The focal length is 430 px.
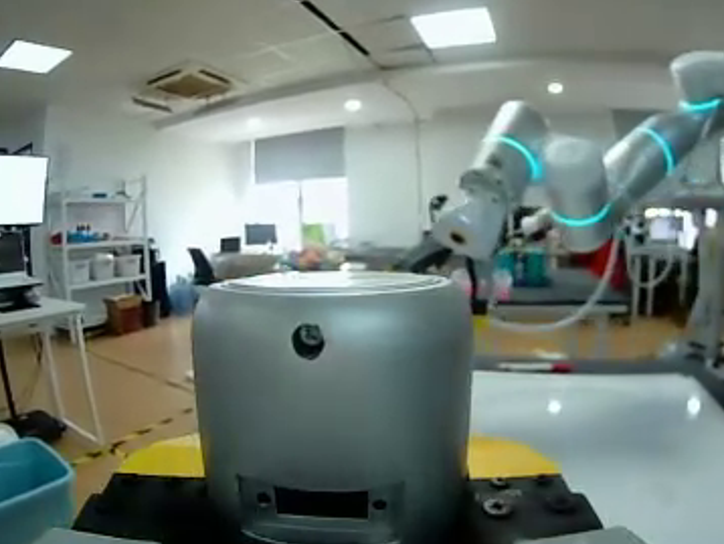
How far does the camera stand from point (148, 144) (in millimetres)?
4837

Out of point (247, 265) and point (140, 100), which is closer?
point (140, 100)

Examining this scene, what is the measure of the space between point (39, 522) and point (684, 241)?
5.495 metres

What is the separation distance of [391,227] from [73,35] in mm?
3930

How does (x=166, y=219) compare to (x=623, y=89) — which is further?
(x=166, y=219)

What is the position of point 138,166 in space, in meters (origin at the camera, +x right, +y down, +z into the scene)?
(-2.797, -1.302, 4.740)

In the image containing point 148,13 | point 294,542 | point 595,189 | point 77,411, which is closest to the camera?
point 294,542

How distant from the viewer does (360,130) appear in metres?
5.075

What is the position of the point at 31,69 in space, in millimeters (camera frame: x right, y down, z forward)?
(-2912, -1761, 2624)

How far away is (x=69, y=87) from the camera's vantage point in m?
3.309

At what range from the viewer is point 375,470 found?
0.065 meters

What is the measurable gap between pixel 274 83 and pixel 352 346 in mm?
4730

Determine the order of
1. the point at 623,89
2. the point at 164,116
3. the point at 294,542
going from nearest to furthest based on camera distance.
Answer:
the point at 294,542 < the point at 623,89 < the point at 164,116

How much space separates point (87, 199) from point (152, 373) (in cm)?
230.7

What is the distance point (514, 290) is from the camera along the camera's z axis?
1.811 meters

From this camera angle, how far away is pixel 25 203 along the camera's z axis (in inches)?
64.55

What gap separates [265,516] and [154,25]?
11.351 feet

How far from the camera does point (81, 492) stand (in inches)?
52.49

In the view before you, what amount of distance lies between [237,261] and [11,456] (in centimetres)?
420.0

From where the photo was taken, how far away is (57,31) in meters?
2.217

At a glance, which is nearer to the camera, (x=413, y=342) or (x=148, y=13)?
(x=413, y=342)

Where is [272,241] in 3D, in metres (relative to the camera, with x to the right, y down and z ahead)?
(-1.161, -0.388, 5.450)

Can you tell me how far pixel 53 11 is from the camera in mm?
1942
